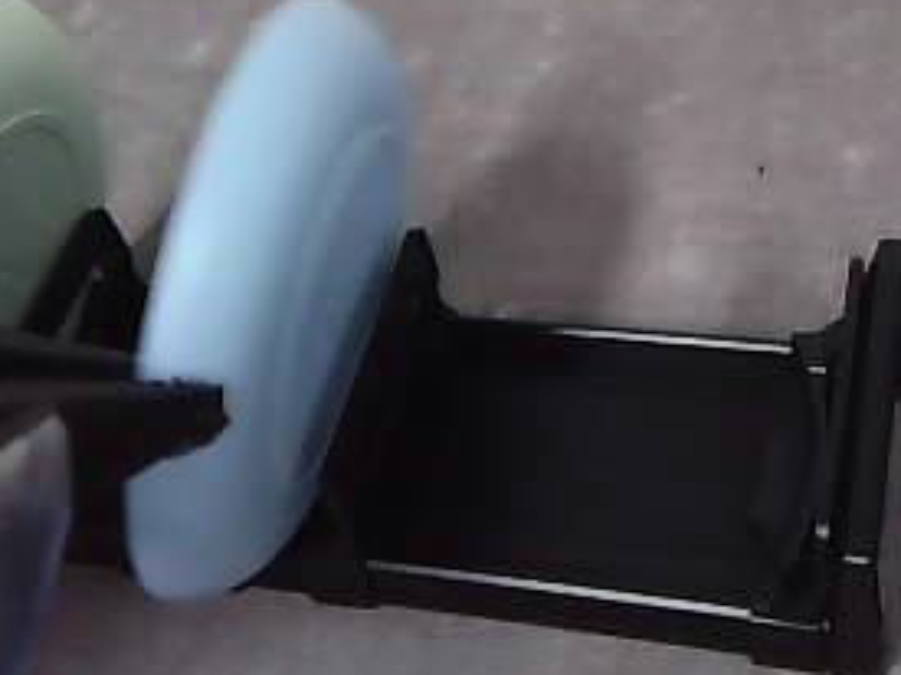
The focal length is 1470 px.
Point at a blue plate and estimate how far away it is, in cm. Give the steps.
Location: (283, 231)
Endpoints: (171, 596), (351, 6)
Size in the image = sqrt((351 - 171)^2 + (596 - 6)^2) = 617 px
Actual size ≈ 18.2 cm
Distance = focal length * actual size / size in the image = 1470 * 18.2 / 617 = 43.4 cm
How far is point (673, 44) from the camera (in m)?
0.68
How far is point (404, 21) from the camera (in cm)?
72.5
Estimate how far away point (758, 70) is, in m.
0.66
